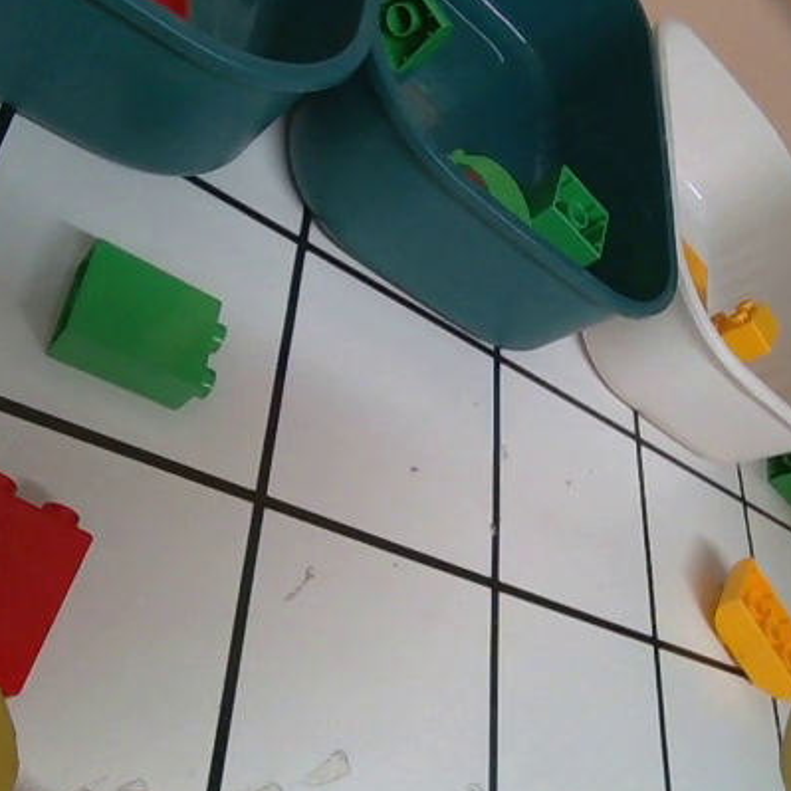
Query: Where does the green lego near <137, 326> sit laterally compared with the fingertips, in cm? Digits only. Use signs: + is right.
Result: -6.8
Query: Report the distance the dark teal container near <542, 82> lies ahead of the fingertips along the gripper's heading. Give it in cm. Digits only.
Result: 40.5
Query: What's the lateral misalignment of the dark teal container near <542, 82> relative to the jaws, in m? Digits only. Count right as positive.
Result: 0.082
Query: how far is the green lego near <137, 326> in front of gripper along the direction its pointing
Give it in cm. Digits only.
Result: 13.0
